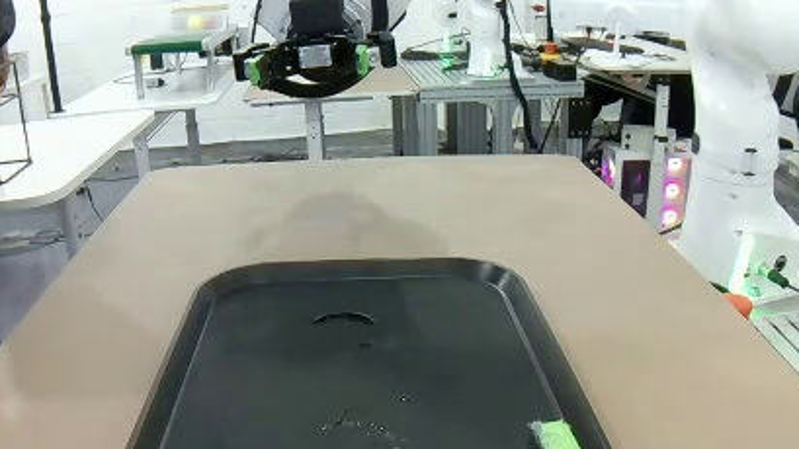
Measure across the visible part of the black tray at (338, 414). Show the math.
Actual span ≈ 26.7 cm
Opposite edges: (138, 426), (591, 409)
Apparent span = sqrt((591 - 138)^2 + (426 - 409)^2) = 453 px
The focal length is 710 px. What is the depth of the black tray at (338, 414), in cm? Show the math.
Distance from the camera = focal length * actual span / apparent span = 710 * 26.7 / 453 = 41.8 cm
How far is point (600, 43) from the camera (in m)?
2.51
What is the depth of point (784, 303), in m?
0.73
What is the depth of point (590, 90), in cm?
221.3
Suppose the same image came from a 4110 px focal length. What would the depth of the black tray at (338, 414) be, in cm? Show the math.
Distance from the camera = focal length * actual span / apparent span = 4110 * 26.7 / 453 = 242.2 cm
